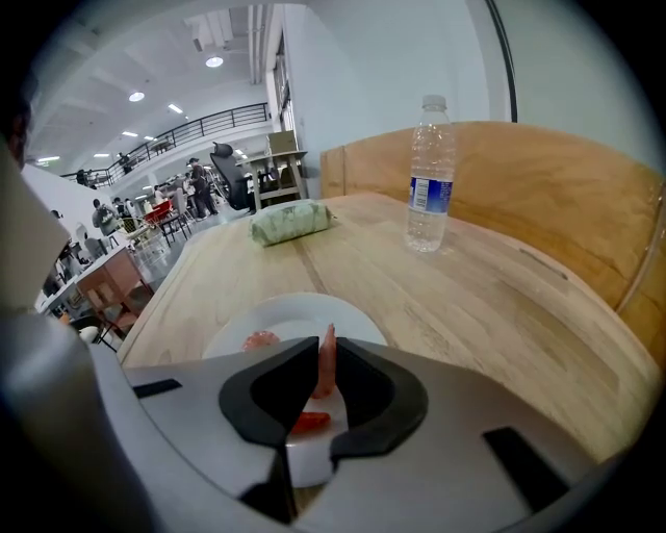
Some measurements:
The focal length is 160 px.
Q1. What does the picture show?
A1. A gripper reaches over a wooden table with a white plate of pinkish-orange food, a green patterned bundle and a clear bottle, in a large room with people in the background.

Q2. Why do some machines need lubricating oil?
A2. Oil reduces friction and wear between their moving parts.

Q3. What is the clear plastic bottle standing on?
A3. The bottle is standing on the wooden table.

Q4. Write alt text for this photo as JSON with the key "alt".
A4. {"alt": "Wrist-camera view of a gripper above a plate on a wooden table"}

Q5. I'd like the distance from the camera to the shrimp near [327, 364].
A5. 9.6 centimeters

